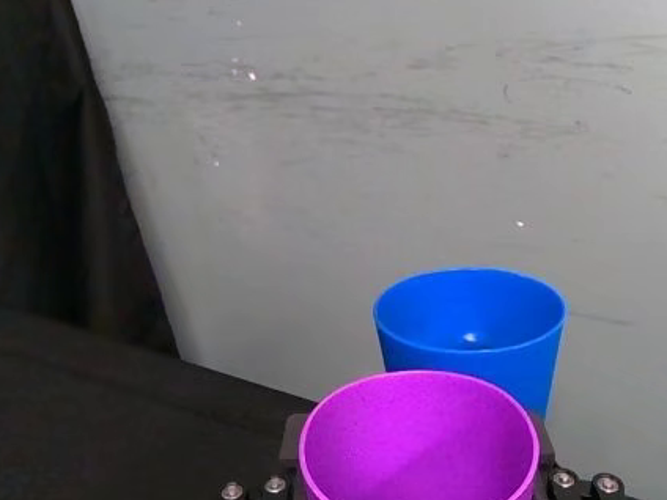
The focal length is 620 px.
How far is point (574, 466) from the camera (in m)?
0.702
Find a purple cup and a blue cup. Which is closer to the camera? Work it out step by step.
Purple cup: at (417, 459), depth ≈ 16.1 cm
Blue cup: at (480, 323), depth ≈ 23.7 cm
Depths: 16.1 < 23.7
Closer: purple cup
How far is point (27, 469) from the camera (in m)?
0.409
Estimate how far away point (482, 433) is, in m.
0.153
